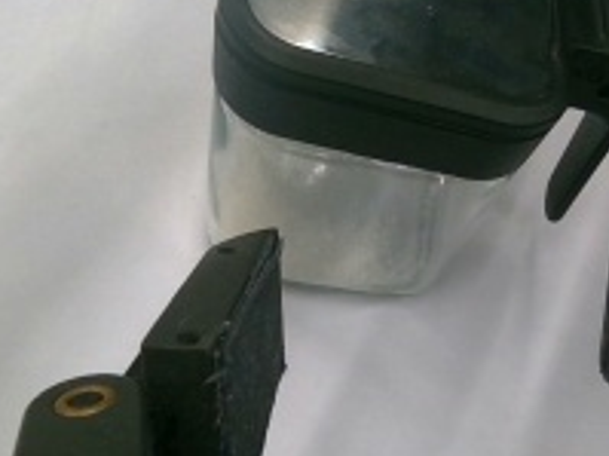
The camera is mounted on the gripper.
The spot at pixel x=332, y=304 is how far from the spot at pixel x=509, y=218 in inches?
Best guess: 2.8 in.
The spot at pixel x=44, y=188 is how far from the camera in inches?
Maybe 8.0 in.
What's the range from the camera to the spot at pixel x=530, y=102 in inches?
Approximately 5.2 in.
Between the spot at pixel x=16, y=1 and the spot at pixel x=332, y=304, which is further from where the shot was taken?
It's the spot at pixel x=16, y=1.
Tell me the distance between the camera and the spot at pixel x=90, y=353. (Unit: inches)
It's about 7.1 in away.
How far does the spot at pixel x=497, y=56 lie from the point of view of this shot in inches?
About 5.3 in from the camera.
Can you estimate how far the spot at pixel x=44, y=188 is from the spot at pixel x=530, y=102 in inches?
Approximately 5.5 in.
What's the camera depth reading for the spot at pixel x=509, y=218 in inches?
Maybe 8.8 in.
